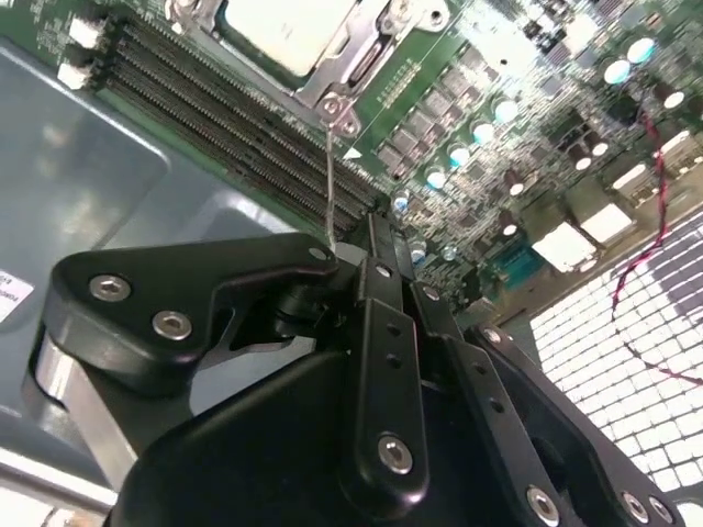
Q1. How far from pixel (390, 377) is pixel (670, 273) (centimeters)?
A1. 13.8

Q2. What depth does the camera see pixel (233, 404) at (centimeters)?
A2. 6.7

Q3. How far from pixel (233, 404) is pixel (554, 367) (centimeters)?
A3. 15.5

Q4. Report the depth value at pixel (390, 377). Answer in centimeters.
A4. 7.7

